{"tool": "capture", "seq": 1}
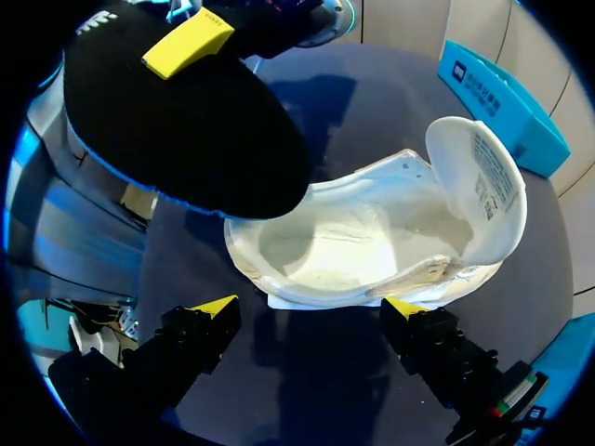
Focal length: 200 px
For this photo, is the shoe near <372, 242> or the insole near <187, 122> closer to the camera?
insole
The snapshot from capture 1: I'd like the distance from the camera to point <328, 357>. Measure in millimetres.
166
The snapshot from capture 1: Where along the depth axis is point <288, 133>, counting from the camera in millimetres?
88
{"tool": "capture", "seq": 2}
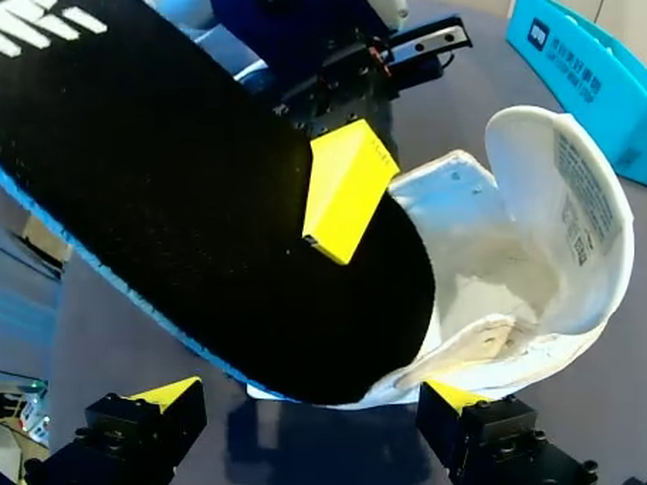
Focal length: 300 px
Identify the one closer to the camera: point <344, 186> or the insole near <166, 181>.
insole near <166, 181>
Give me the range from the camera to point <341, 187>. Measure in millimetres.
85
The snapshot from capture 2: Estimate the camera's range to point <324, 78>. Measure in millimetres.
120
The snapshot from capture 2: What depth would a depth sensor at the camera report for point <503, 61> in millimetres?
369
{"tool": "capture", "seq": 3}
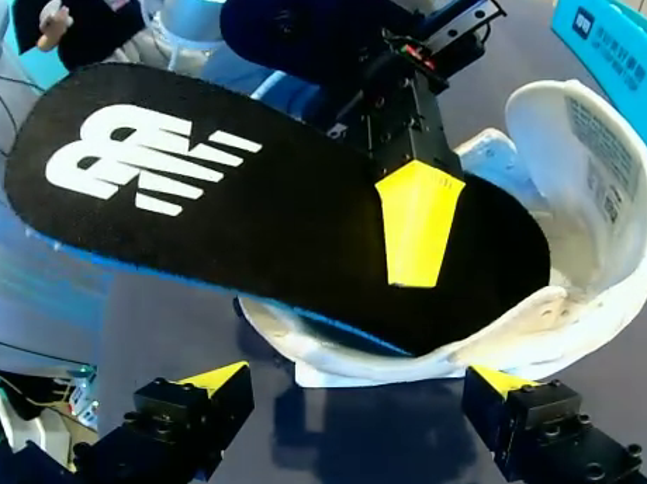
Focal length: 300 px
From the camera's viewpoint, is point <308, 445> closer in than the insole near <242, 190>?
No
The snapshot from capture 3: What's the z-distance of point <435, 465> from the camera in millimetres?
143
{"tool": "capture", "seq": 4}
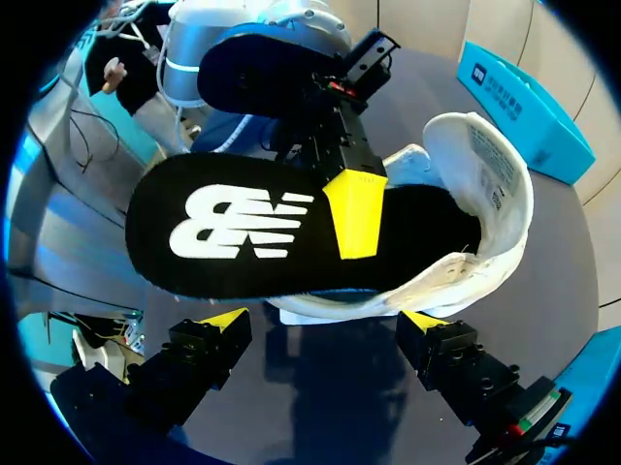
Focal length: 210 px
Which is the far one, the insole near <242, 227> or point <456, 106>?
point <456, 106>
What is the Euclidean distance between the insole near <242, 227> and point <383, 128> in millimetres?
288
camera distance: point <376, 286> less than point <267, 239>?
No
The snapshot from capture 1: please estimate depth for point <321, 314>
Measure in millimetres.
183
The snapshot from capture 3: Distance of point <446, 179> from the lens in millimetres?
91
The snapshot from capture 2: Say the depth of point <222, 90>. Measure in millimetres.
68
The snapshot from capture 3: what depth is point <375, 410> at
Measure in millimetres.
169
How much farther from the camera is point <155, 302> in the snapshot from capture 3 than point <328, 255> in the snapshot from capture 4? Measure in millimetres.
146
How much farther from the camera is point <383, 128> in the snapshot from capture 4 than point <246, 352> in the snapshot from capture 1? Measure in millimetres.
100
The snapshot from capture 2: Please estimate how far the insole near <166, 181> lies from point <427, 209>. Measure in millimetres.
114
